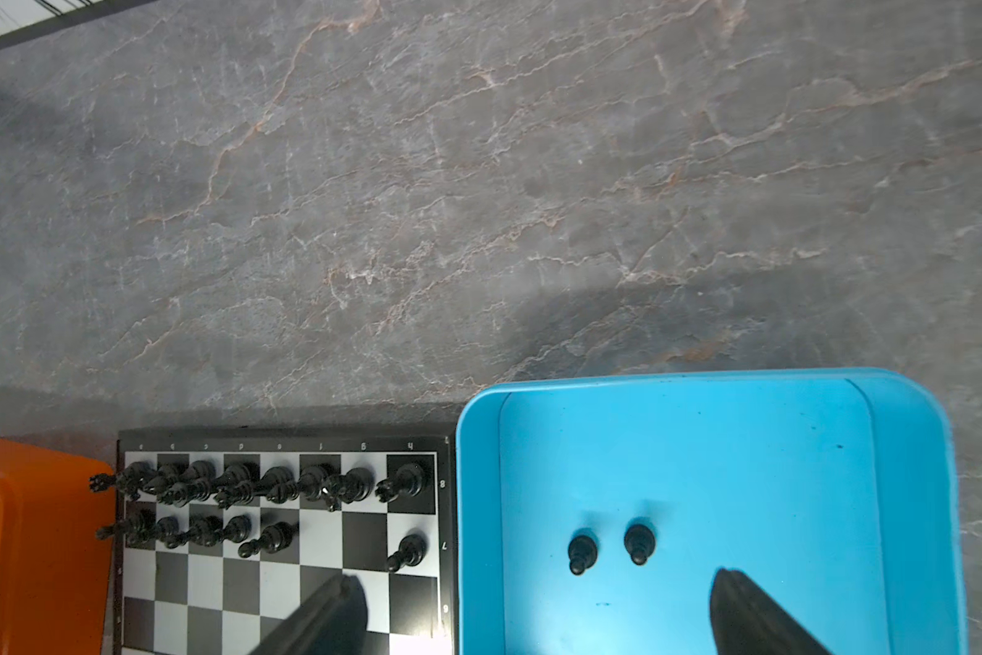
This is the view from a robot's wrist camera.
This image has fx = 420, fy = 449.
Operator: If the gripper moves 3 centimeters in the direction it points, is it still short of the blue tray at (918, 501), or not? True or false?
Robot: True.
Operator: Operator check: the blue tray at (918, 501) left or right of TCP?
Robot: Right.
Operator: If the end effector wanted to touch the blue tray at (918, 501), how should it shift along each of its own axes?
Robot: 14.3 centimeters to the right; 2.6 centimeters down; 5.1 centimeters forward.
